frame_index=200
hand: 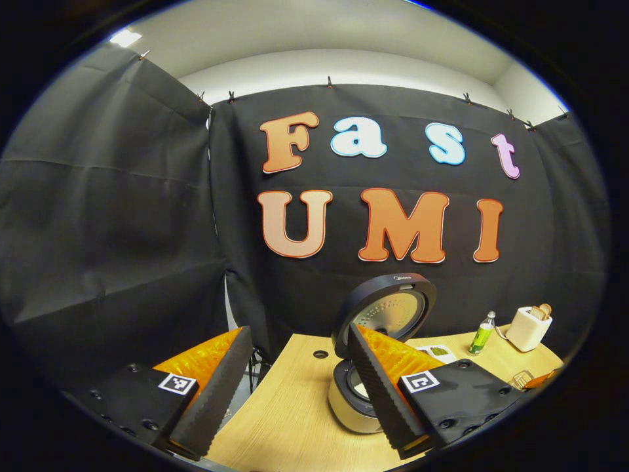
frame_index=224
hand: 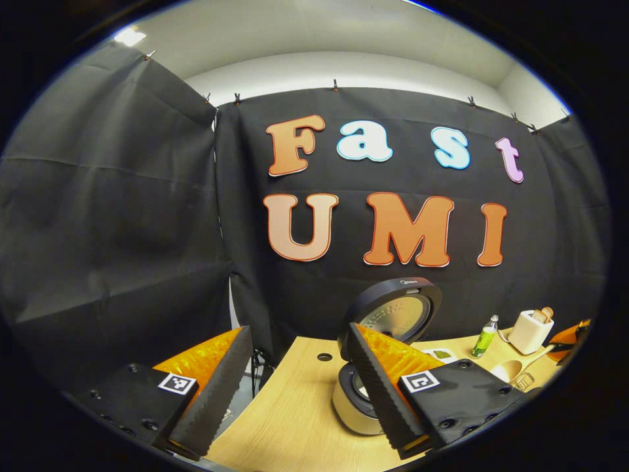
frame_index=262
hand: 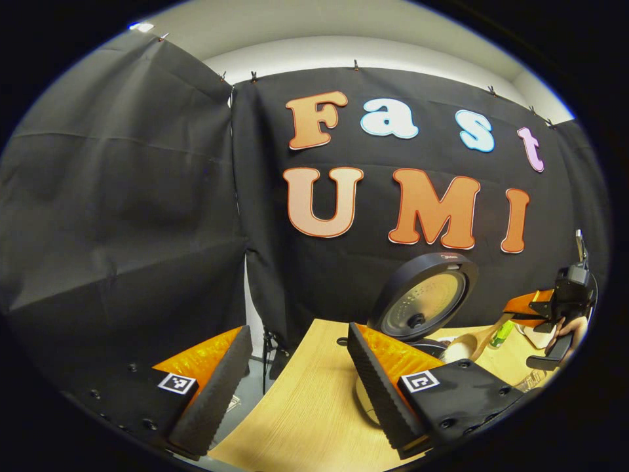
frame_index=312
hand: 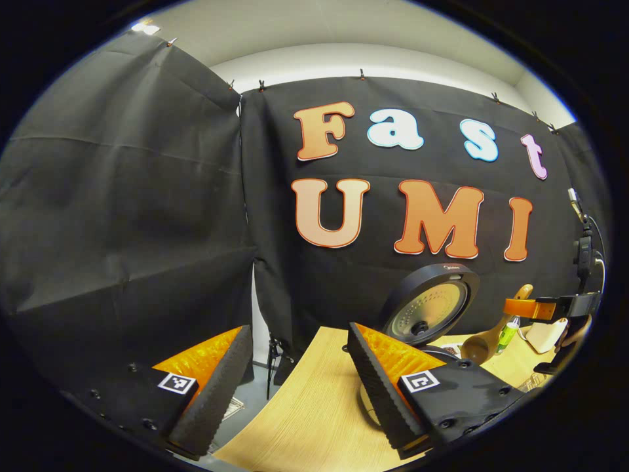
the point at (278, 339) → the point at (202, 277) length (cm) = 70.5
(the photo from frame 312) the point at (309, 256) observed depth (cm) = 94.9
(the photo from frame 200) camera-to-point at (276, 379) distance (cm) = 50.6
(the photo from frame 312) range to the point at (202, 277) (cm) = 65.6
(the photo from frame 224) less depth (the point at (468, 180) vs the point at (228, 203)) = point at (468, 180)
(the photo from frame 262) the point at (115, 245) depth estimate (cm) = 35.0
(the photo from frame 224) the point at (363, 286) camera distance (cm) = 83.1
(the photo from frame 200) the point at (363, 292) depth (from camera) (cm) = 35.6
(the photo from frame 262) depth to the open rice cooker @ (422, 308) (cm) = 38.2
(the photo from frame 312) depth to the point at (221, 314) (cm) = 76.7
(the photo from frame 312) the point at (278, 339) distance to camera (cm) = 108.6
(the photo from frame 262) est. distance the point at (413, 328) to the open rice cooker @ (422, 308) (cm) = 5.9
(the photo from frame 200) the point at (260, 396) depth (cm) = 40.8
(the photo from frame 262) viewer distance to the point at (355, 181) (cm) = 77.9
